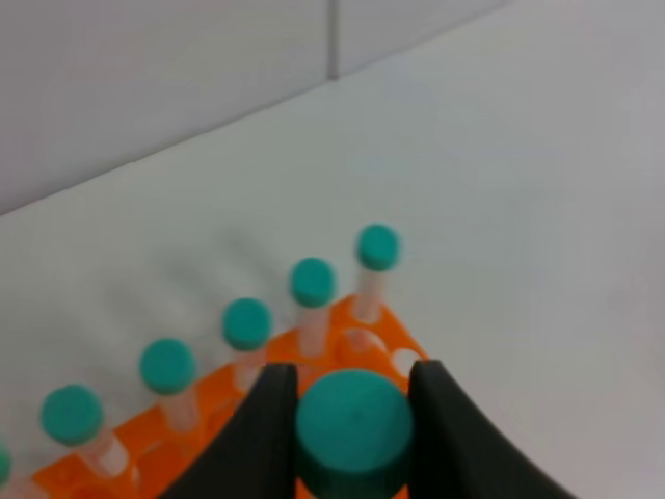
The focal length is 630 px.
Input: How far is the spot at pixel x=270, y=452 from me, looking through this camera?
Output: 8.8 cm
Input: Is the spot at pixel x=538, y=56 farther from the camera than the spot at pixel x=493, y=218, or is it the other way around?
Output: the spot at pixel x=538, y=56
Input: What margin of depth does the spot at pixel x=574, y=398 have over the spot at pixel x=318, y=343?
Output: 6.8 cm
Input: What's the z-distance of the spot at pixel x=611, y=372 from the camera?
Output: 37.8 cm
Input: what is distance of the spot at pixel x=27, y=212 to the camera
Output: 41.2 cm
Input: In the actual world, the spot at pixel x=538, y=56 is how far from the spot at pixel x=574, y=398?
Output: 31.3 cm
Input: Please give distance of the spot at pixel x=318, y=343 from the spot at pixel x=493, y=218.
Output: 19.5 cm
